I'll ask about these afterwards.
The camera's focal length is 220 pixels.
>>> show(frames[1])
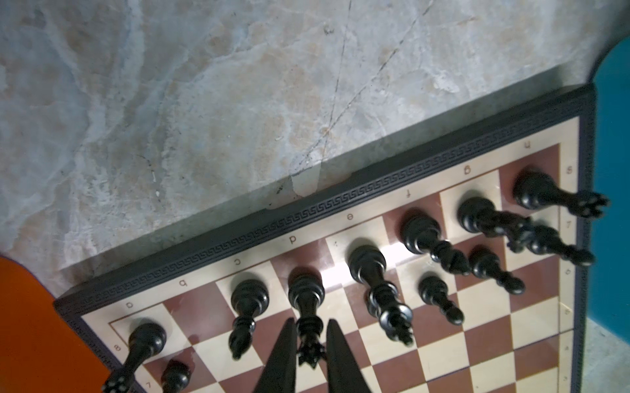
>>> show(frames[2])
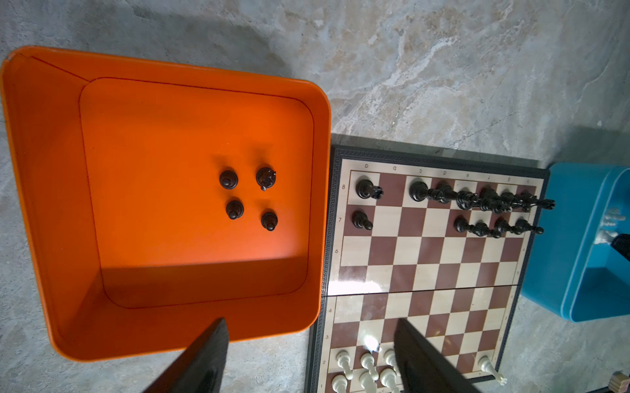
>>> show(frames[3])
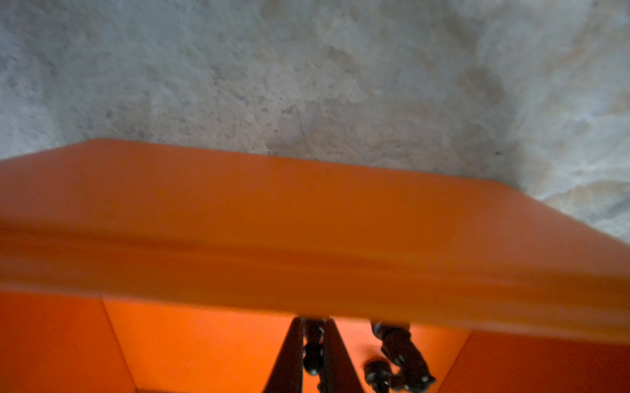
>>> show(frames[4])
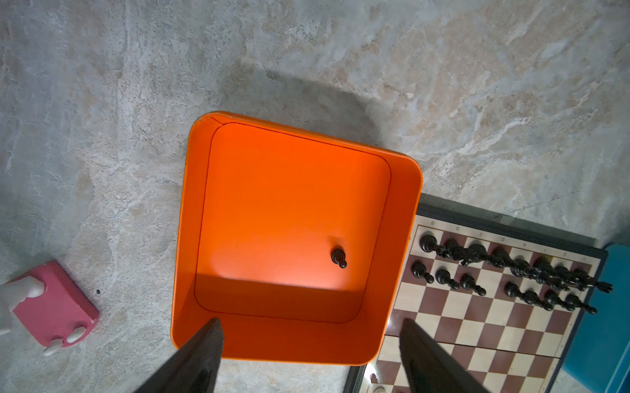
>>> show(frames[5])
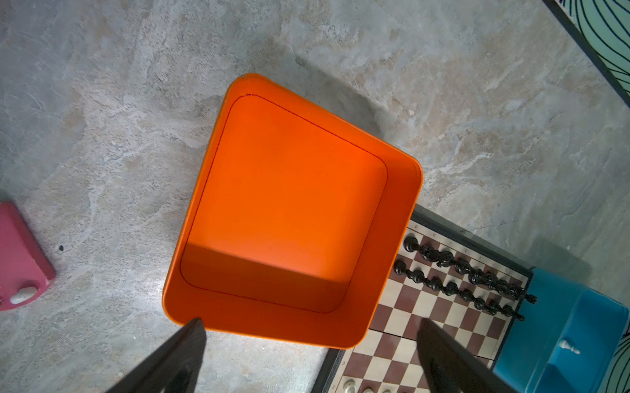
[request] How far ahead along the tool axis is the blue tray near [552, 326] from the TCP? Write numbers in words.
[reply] fifteen centimetres
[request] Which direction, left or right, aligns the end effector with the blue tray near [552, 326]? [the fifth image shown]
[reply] right
